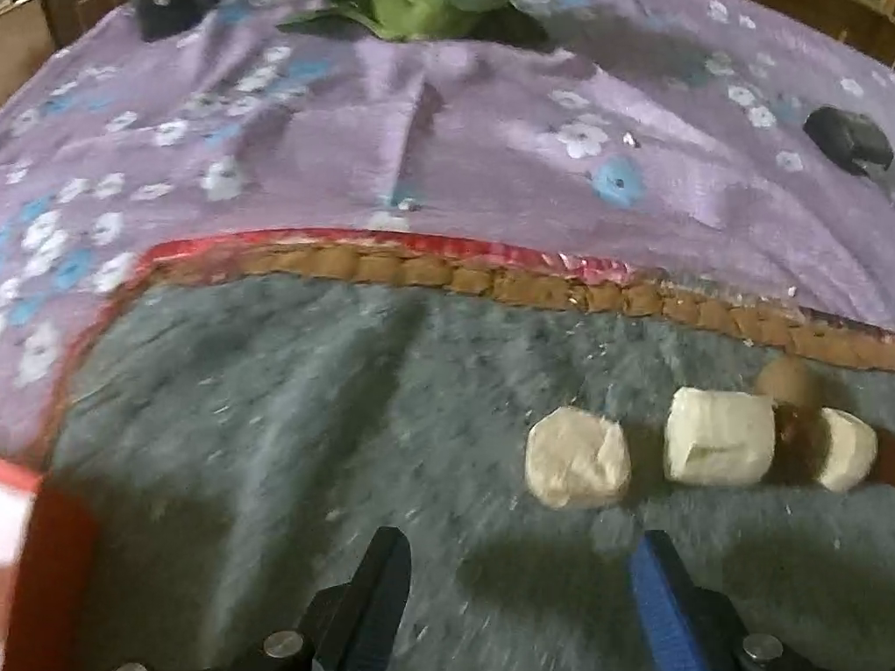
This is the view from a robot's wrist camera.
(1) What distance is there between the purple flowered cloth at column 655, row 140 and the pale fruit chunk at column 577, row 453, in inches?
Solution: 6.3 inches
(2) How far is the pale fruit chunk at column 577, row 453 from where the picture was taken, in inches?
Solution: 5.4 inches
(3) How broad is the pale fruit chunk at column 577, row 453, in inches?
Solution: 1.0 inches
